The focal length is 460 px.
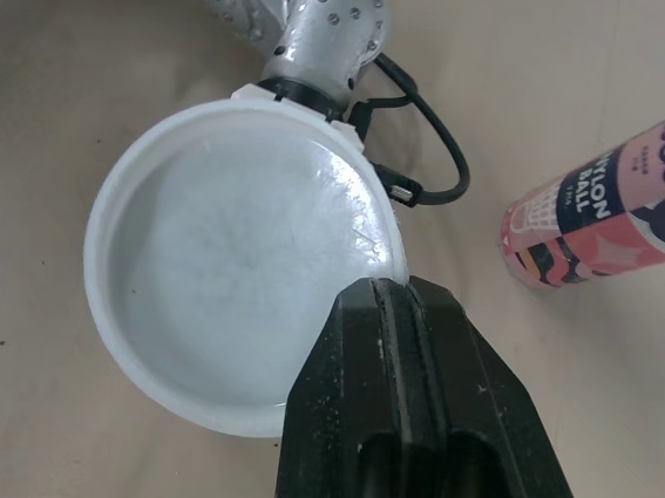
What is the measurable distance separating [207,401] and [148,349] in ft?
0.06

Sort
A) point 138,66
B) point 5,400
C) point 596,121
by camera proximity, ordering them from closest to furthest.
point 5,400 → point 138,66 → point 596,121

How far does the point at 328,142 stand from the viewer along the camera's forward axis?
109mm

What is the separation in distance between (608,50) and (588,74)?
0.04 meters

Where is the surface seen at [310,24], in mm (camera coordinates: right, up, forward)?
(-10, 104, 211)

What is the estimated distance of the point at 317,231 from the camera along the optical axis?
112 mm

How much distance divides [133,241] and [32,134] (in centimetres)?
17.0

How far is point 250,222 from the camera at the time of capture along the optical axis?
0.11 m

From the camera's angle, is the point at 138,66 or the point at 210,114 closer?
the point at 210,114

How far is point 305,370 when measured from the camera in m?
0.07

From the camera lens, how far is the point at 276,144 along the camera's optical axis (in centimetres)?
11.0

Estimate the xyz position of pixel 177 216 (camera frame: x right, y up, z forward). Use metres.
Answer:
(-0.037, 0.008, 0.110)

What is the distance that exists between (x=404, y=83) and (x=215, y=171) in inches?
7.02

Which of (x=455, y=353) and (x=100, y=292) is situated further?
(x=100, y=292)

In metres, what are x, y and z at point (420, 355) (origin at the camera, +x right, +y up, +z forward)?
(0.013, -0.015, 0.066)

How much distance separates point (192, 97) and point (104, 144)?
2.11 inches

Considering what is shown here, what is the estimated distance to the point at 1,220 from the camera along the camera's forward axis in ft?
0.72

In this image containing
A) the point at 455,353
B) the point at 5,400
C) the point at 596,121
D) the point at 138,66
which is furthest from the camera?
the point at 596,121

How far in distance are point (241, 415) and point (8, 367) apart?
16.1 centimetres

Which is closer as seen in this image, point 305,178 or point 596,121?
point 305,178

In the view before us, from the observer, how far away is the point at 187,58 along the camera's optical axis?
263mm

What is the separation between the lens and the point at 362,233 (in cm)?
10.9

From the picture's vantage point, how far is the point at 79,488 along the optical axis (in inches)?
7.98
